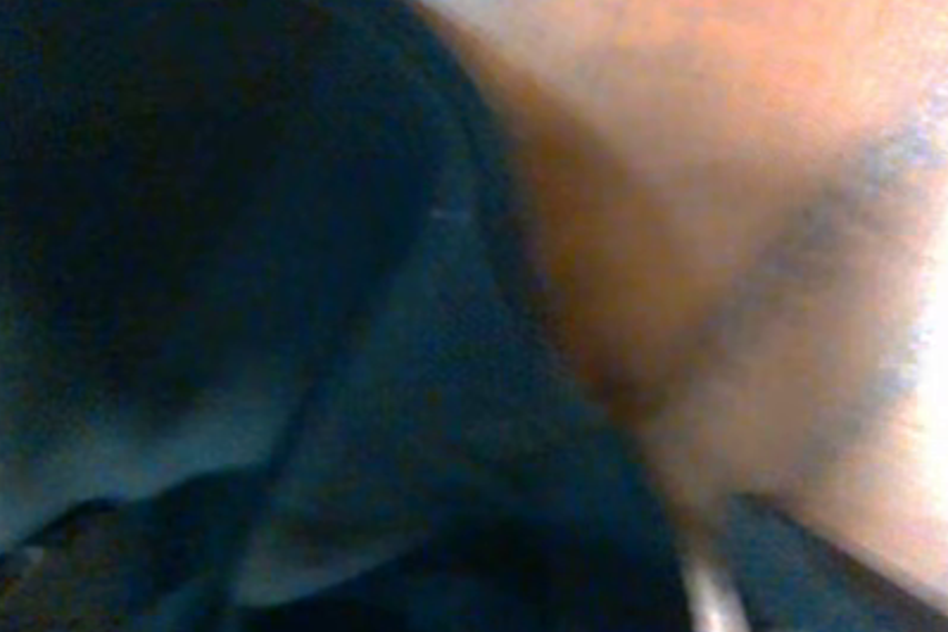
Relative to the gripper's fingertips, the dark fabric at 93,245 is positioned 4.8 cm to the left, 2.8 cm up and 3.5 cm forward.
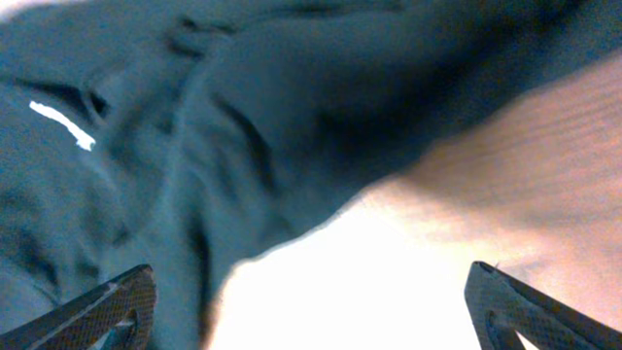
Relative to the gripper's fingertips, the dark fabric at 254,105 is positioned 3.3 cm to the left, 2.9 cm up and 11.9 cm forward.
